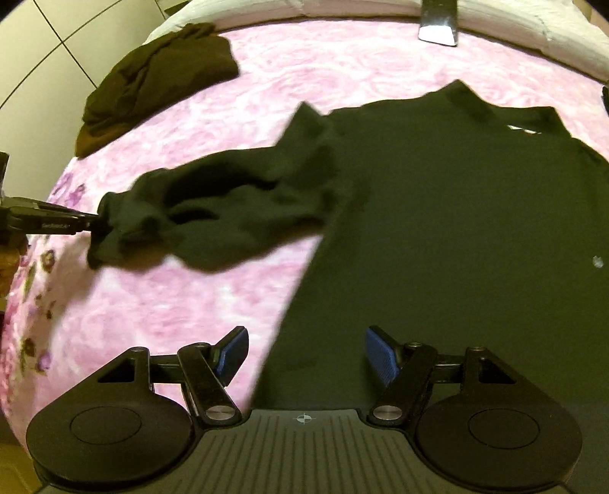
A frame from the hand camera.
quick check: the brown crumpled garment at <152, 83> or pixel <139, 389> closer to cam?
pixel <139, 389>
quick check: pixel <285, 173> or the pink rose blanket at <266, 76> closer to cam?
pixel <285, 173>
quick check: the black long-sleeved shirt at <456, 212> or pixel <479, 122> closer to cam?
the black long-sleeved shirt at <456, 212>
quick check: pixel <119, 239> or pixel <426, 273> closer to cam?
pixel <426, 273>
